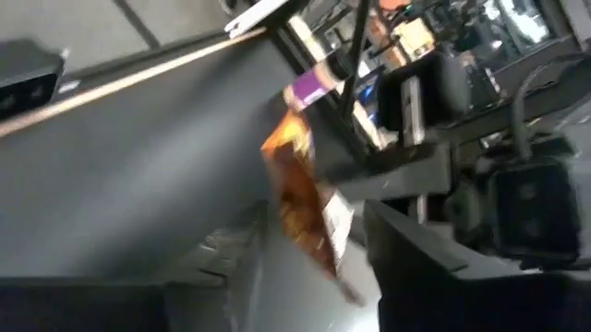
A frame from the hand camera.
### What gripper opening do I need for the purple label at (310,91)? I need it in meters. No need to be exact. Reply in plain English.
From the image, the width of the purple label at (310,91) is estimated at 0.05 meters.

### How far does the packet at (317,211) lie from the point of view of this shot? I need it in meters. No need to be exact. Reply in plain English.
Along the camera's viewing axis, the packet at (317,211) is 0.11 meters out.

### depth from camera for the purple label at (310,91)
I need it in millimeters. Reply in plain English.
Looking through the camera, the purple label at (310,91) is about 469 millimeters away.

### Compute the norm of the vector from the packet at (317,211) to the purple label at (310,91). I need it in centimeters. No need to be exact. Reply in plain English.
The Euclidean distance from the packet at (317,211) to the purple label at (310,91) measures 38 centimeters.

